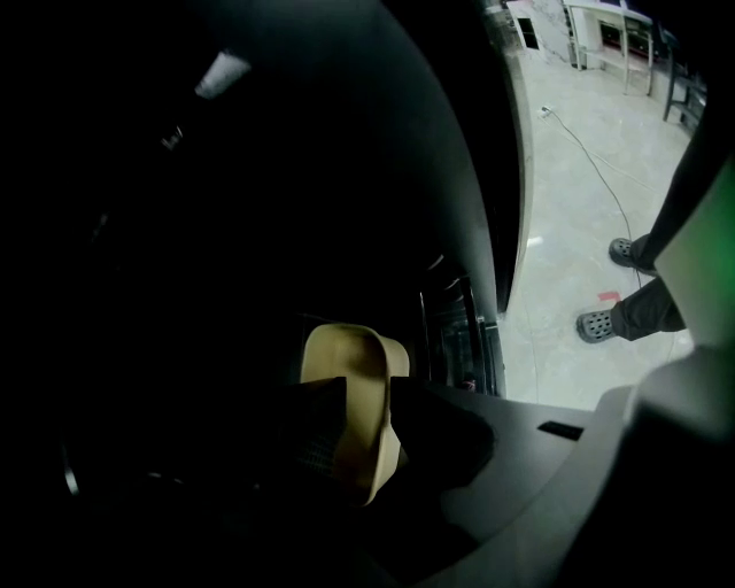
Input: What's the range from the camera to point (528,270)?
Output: The depth is 62.3 centimetres.
